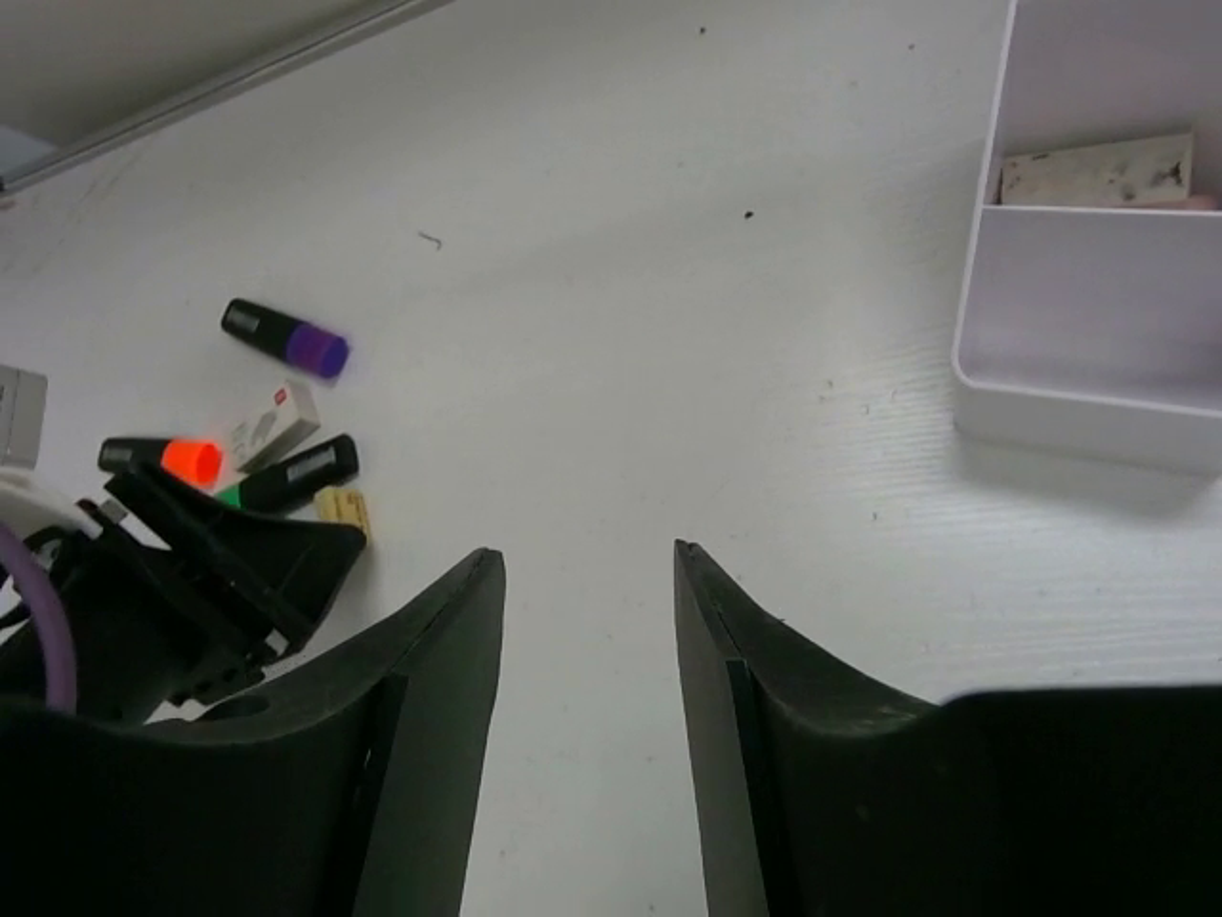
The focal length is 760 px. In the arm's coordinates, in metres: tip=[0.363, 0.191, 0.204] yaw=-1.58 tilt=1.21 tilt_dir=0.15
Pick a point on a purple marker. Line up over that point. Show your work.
Purple marker: at (273, 333)
Where the gripper would land: (786, 630)
Error right in the image ~ -0.279 m
Error up in the image ~ 0.181 m
Image right, in the arm's axes = (cos(yaw), sin(yaw)) = (cos(-1.58), sin(-1.58)) = (-0.009, -1.000)
Image up, in the arm's axes = (-sin(yaw), cos(yaw)) = (1.000, -0.009)
Move = error right * image right + error up * image up = -0.279 * (-0.009, -1.000) + 0.181 * (1.000, -0.009) = (0.184, 0.277) m
New position = tip + move = (0.363, 0.191) + (0.184, 0.277) = (0.547, 0.468) m
Distance to move = sqrt(0.184**2 + 0.277**2) = 0.333 m
Lined up already (within 0.02 m)? 0.333 >= 0.02, so no
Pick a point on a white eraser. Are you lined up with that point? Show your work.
White eraser: at (281, 419)
Where the gripper would land: (786, 630)
Error right in the image ~ -0.267 m
Error up in the image ~ 0.127 m
Image right, in the arm's axes = (cos(yaw), sin(yaw)) = (cos(-1.58), sin(-1.58)) = (-0.009, -1.000)
Image up, in the arm's axes = (-sin(yaw), cos(yaw)) = (1.000, -0.009)
Move = error right * image right + error up * image up = -0.267 * (-0.009, -1.000) + 0.127 * (1.000, -0.009) = (0.129, 0.266) m
New position = tip + move = (0.363, 0.191) + (0.129, 0.266) = (0.492, 0.457) m
Distance to move = sqrt(0.129**2 + 0.266**2) = 0.296 m
Lined up (within 0.02 m)? 0.296 >= 0.02, so no
